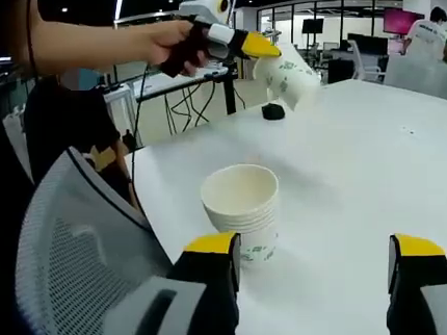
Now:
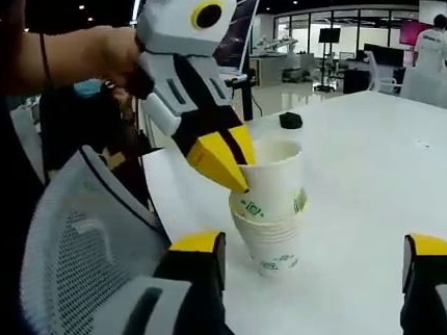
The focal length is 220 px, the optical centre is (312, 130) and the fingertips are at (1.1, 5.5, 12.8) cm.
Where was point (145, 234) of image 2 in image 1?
[133, 234]
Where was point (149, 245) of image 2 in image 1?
[138, 244]
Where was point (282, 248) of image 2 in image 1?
[253, 238]
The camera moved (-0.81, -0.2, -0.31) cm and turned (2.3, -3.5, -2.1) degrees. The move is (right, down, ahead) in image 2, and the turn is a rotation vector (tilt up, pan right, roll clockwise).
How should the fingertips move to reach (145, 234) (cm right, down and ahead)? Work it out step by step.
In image 1: (133, 234)
Lens distortion: too large to triangulate
Estimated depth ≈ 20.0 cm
Right of the camera ≈ -21.8 cm
Down from the camera ≈ 13.5 cm
Offset = (right, down, depth) - fingertips = (-21.8, 13.5, 20.0) - (1.1, 5.5, 12.8) = (-22.9, 8.0, 7.2) cm
Between the fingers? no
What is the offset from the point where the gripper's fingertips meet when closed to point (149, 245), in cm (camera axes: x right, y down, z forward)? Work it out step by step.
In image 1: (138, 244)
Lens distortion: too large to triangulate
Estimated depth ≈ 19.4 cm
Right of the camera ≈ -20.8 cm
Down from the camera ≈ 14.6 cm
Offset = (right, down, depth) - fingertips = (-20.8, 14.6, 19.4) - (1.1, 5.5, 12.8) = (-21.9, 9.1, 6.6) cm
Between the fingers? no
